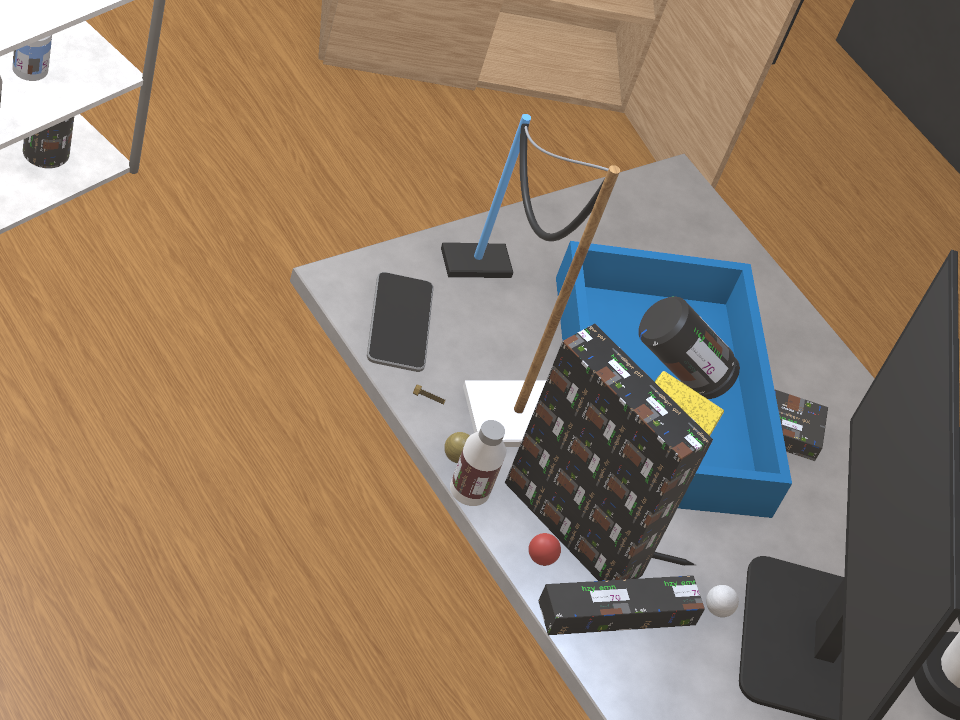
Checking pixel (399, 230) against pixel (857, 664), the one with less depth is pixel (857, 664).
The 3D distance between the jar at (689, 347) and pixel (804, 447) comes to 0.21m.
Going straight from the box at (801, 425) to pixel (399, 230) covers 1.21m.
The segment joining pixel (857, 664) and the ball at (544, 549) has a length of 0.41m.
